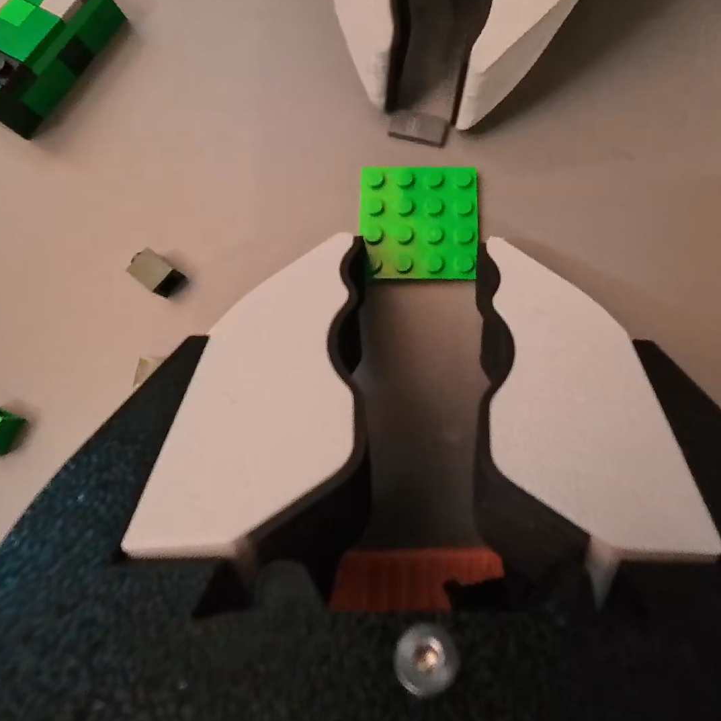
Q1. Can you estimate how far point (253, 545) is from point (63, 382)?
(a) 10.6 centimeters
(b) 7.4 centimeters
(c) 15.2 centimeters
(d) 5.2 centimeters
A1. (a)

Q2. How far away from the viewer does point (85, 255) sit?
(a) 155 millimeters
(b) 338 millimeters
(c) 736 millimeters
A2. (a)

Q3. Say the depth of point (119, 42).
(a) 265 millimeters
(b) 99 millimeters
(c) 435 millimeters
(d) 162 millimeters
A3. (d)

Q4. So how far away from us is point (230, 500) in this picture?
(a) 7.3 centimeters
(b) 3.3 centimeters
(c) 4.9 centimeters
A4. (a)

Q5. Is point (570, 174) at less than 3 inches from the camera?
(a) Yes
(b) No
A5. (b)

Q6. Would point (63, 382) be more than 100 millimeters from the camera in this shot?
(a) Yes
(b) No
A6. (a)

